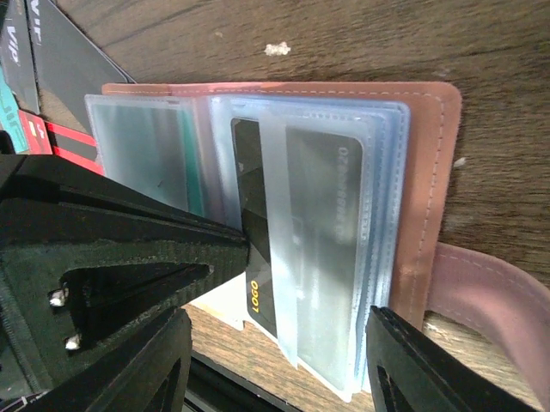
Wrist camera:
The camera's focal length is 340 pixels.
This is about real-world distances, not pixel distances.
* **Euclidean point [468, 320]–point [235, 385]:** 18 cm
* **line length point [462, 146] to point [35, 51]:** 25 cm
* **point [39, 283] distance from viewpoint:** 9 cm
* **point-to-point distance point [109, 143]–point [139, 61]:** 4 cm
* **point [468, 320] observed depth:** 9 cm
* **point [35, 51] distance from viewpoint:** 21 cm
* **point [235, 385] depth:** 23 cm
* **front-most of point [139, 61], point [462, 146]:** point [462, 146]
